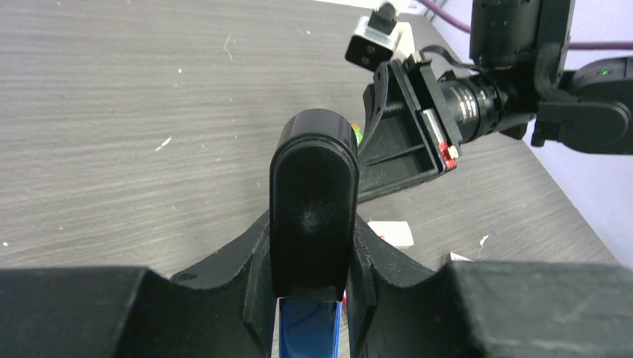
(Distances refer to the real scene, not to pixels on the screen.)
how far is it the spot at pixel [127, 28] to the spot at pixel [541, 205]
71.3 cm.
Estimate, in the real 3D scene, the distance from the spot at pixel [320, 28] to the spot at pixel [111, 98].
39.5 cm.
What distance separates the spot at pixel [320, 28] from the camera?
61.0 cm.
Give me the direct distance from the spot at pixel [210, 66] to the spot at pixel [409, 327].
46.7 cm.
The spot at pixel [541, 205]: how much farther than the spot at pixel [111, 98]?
19.9 cm.
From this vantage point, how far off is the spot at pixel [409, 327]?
5.1 cm.
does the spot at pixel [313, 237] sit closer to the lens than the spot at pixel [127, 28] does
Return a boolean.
True
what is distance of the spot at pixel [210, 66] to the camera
44.9 cm.
